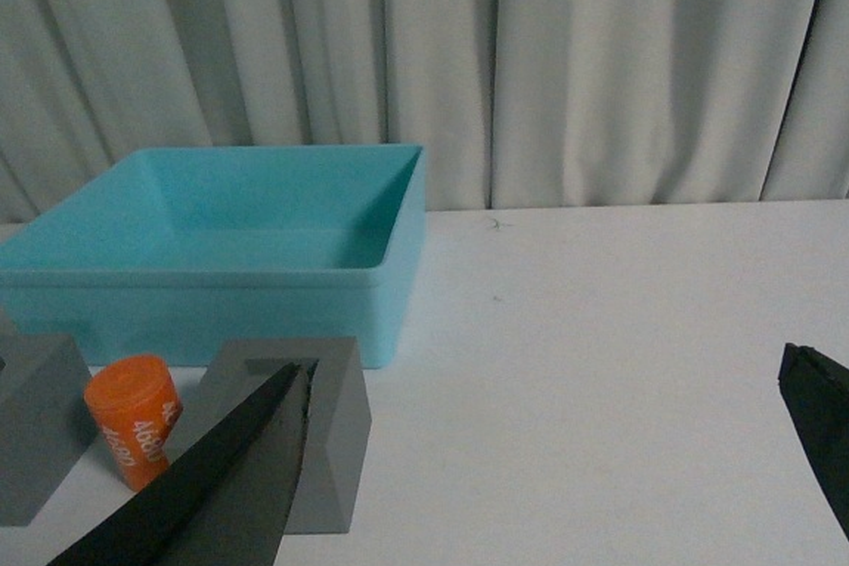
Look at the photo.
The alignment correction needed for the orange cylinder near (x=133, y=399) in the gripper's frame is 21.1cm left and 18.8cm down.
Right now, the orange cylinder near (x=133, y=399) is 33.2cm from the gripper tips.
